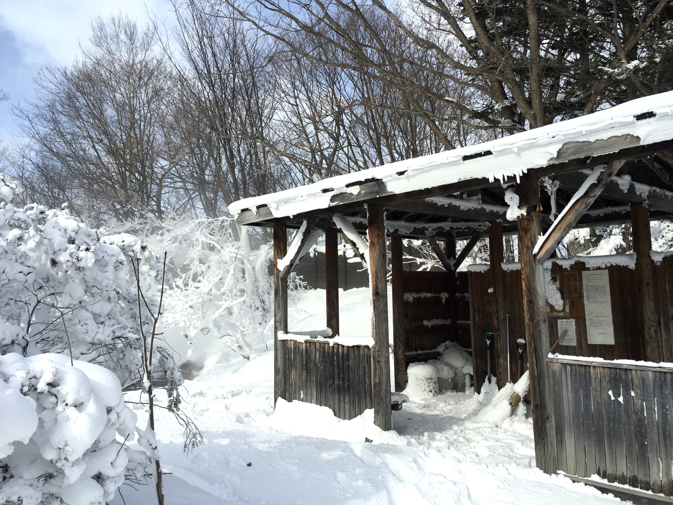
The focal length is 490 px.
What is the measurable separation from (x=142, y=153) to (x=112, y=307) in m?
15.2

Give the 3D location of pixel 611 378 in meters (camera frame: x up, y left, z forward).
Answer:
(-0.96, -2.09, 3.72)

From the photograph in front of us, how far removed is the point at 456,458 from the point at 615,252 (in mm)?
13210

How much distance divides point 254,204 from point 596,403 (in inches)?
161

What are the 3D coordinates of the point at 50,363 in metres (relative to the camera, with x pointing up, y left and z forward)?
(-0.53, 1.36, 2.32)

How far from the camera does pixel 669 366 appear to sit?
3.43 m

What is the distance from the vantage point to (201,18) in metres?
13.9

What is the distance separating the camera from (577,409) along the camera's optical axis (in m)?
3.88

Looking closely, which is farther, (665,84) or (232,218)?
(232,218)

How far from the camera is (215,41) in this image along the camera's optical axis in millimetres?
14148

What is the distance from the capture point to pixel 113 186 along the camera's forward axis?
1781 cm

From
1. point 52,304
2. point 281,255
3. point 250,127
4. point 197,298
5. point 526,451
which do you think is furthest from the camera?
point 250,127

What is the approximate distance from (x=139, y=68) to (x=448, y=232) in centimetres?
1568

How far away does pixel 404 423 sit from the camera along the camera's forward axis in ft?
19.5

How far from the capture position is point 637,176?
5.44 m

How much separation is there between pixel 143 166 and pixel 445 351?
45.4 ft

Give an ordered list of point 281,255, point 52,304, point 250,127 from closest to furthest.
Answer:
1. point 52,304
2. point 281,255
3. point 250,127

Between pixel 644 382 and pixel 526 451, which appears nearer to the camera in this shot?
pixel 644 382

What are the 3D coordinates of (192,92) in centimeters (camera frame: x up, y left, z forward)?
(465, 418, 1420)

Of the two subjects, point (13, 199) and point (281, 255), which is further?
point (281, 255)

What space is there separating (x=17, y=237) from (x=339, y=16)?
35.5ft

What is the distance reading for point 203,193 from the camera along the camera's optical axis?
16.5 m

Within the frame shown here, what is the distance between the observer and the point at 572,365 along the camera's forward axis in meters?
3.93
